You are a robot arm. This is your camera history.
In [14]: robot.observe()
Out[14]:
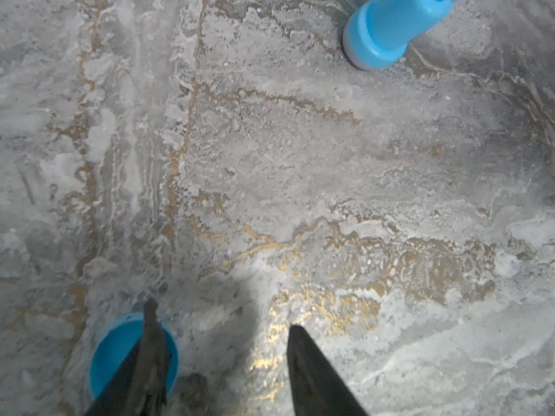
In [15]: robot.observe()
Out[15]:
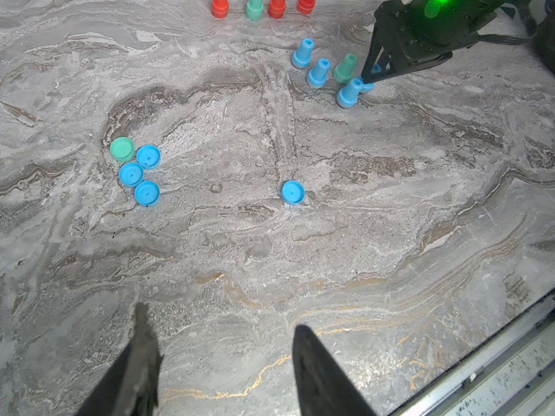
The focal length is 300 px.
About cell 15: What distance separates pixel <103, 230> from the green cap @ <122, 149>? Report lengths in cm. It comes to 8.7 cm.
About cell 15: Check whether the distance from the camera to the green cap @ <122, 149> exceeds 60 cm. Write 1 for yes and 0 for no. 0
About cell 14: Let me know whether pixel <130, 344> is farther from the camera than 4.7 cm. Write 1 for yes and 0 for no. 1
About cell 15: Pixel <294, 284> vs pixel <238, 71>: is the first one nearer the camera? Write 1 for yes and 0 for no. 1
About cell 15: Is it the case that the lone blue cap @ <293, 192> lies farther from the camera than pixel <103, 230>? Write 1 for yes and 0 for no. 1
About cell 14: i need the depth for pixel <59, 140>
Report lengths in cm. That's 8.4 cm.
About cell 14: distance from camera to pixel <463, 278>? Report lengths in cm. Its depth is about 15.7 cm.
